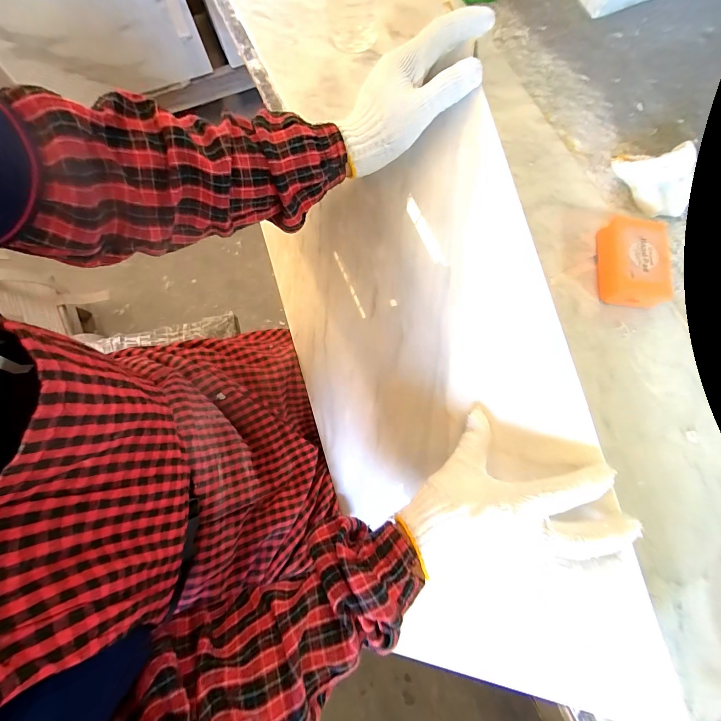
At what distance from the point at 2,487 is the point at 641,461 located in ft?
1.634

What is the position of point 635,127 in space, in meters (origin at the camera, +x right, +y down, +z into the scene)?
(0.372, -0.316, 0.436)

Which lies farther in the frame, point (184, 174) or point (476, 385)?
point (476, 385)

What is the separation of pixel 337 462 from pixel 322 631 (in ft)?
0.665

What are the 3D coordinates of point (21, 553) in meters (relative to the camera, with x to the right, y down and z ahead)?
(-0.157, 0.090, 0.149)

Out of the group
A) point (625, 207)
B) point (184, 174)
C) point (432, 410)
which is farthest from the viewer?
point (625, 207)

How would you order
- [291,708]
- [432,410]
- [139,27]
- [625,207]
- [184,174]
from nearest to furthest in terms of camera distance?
[291,708] → [184,174] → [432,410] → [625,207] → [139,27]

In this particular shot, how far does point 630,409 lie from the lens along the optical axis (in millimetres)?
353

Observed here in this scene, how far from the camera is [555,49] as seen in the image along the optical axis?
456mm

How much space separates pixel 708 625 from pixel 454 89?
21.48 inches

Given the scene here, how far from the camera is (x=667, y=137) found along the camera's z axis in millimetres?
437

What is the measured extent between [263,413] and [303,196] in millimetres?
253

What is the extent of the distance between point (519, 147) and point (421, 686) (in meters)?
1.388

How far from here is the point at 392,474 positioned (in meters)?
0.385

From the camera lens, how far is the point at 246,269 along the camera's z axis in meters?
1.231

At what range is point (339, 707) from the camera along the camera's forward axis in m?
0.984

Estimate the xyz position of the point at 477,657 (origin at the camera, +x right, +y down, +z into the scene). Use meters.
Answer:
(0.132, 0.335, 0.362)

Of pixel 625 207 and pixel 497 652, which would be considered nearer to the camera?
pixel 497 652

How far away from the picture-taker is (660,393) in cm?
35.6

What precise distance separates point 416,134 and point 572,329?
26.7 centimetres

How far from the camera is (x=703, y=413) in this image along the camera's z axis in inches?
13.77

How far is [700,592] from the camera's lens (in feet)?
1.035
